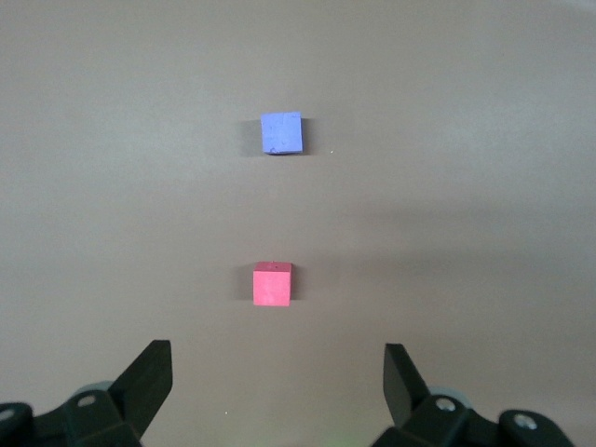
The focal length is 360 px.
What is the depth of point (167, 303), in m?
0.666
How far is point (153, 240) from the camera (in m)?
0.647
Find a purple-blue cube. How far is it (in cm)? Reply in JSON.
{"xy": [282, 128], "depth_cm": 55.6}
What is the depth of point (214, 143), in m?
0.618
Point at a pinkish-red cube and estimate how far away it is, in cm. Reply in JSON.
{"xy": [272, 277], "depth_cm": 59.4}
